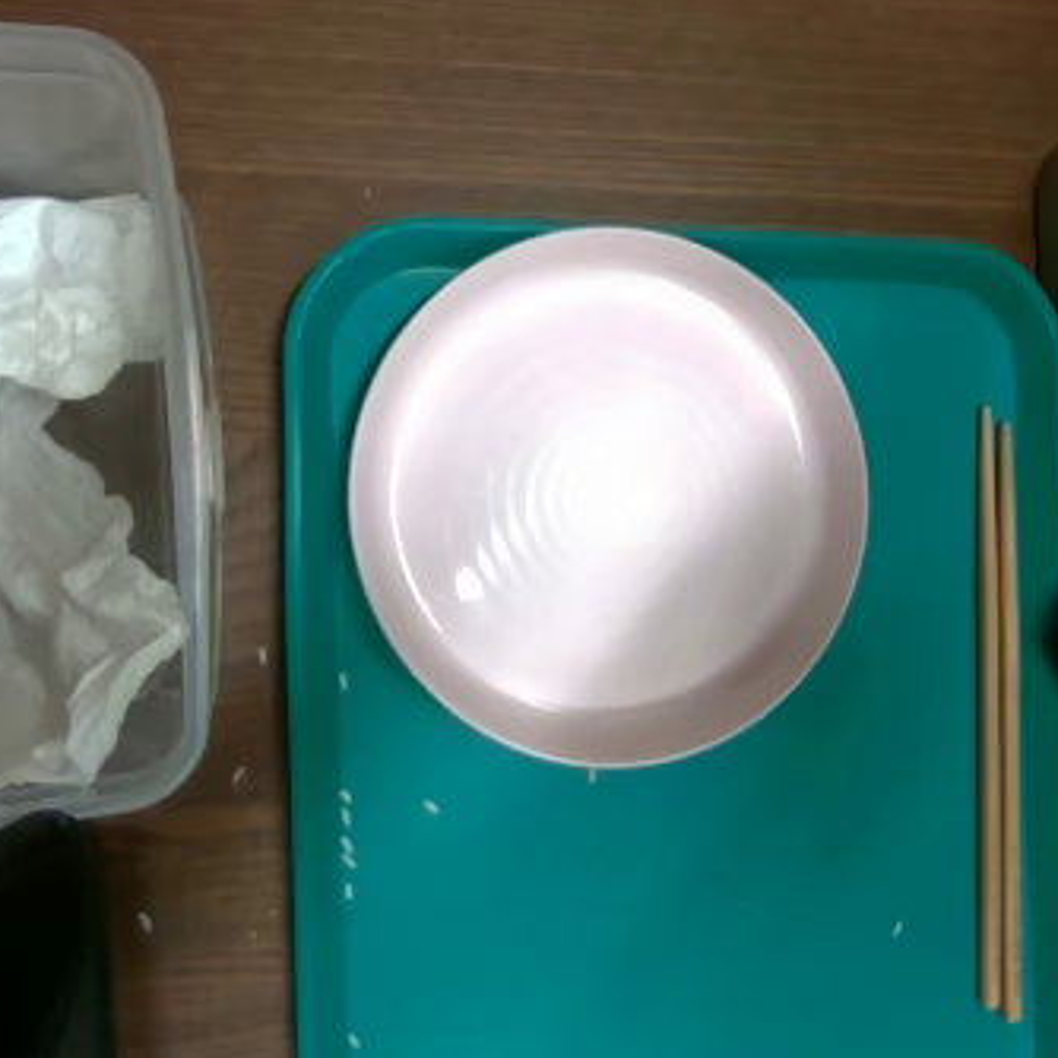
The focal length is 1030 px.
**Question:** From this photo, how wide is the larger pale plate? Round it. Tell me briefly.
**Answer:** About 0.19 m across.

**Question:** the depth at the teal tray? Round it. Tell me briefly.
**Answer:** 0.38 m from the camera.

